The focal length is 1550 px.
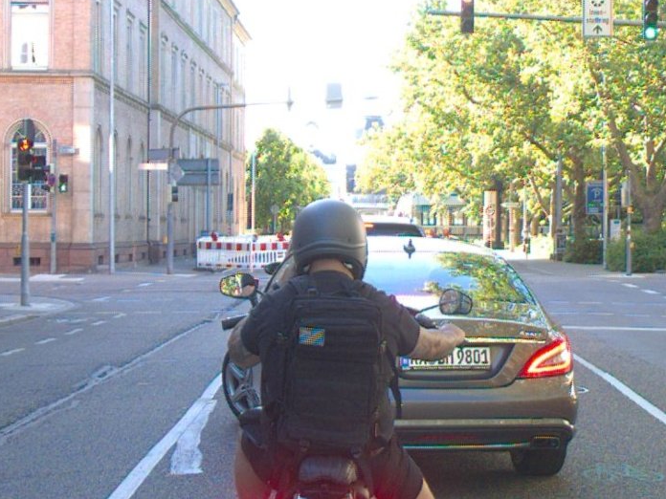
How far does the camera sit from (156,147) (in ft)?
200

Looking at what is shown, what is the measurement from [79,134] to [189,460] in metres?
39.0

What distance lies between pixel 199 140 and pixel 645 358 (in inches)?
2240

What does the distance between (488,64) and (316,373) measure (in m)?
65.8

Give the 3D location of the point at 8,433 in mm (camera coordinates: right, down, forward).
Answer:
(-2483, 1343, 11998)

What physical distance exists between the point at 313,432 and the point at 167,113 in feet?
193

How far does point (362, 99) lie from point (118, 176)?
9.01 m

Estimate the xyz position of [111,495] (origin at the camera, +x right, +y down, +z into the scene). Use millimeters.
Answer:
(-1280, 1359, 9057)

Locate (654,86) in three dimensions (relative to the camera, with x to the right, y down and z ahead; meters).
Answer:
(10.77, -5.20, 51.18)

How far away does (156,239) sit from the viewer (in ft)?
200

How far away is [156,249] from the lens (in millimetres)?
60841

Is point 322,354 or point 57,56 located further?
point 57,56

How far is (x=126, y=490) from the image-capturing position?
30.3 ft

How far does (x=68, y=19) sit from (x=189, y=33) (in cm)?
2266

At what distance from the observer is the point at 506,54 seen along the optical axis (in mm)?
69747

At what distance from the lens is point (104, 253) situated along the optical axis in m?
50.7

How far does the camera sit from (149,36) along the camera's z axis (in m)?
60.6

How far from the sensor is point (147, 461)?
33.7ft

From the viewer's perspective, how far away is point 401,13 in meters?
74.8
